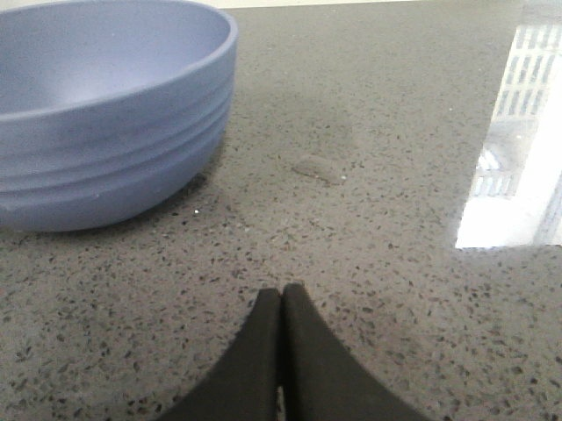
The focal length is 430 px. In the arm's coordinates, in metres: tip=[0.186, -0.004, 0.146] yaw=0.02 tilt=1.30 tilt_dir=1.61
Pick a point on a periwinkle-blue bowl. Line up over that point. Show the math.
Periwinkle-blue bowl: at (104, 114)
Spot straight below the gripper: (293, 380)
Gap right in the picture ~ -0.050 m
Gap up in the picture ~ 0.045 m
Picture right, in the arm's axes = (cos(yaw), sin(yaw)) = (cos(0.02), sin(0.02)) = (1.000, 0.020)
Picture up, in the arm's axes = (-sin(yaw), cos(yaw)) = (-0.020, 1.000)
Move = gap right * picture right + gap up * picture up = -0.050 * (1.000, 0.020) + 0.045 * (-0.020, 1.000) = (-0.051, 0.044) m
Goal = tip + move = (0.186, -0.004) + (-0.051, 0.044) = (0.135, 0.040) m
Length of the move = sqrt((-0.051)**2 + 0.044**2) = 0.067 m
Lined up to begin with (within 0.02 m)? 0.067 >= 0.02, so no
